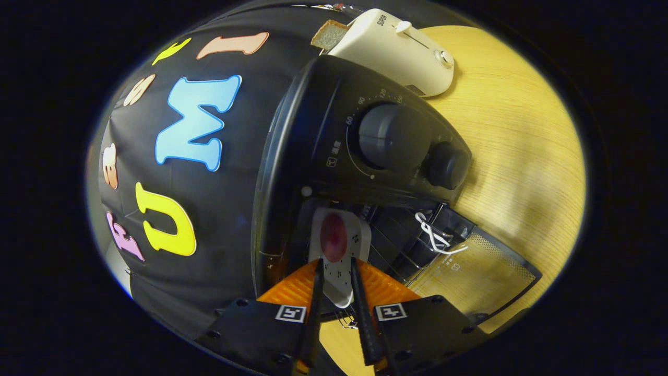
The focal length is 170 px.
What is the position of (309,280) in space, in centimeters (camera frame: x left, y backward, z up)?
(2.1, -10.3, -7.3)

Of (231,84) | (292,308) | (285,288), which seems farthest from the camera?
(231,84)

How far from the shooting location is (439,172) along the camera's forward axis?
0.097 meters

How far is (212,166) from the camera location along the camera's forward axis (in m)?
0.389

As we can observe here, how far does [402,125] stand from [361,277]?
0.114 meters

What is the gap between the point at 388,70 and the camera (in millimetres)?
155

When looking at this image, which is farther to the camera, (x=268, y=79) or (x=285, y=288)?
(x=268, y=79)

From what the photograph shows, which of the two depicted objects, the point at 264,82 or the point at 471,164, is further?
the point at 264,82

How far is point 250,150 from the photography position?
0.434 m

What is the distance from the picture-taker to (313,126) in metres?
0.063

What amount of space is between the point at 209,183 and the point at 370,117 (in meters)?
0.519

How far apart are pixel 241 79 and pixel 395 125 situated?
57.8 centimetres

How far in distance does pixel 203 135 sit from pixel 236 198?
0.826 ft

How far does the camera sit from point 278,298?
0.242 feet

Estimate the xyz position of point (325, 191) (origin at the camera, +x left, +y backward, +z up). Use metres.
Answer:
(0.006, -0.076, 0.000)

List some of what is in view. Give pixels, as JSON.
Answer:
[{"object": "wooden table", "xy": [521, 157]}, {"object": "bread slice", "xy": [329, 35]}, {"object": "white pop-up toaster", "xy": [399, 52]}]

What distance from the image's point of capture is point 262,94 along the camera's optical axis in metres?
0.399

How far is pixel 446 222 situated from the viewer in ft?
0.436
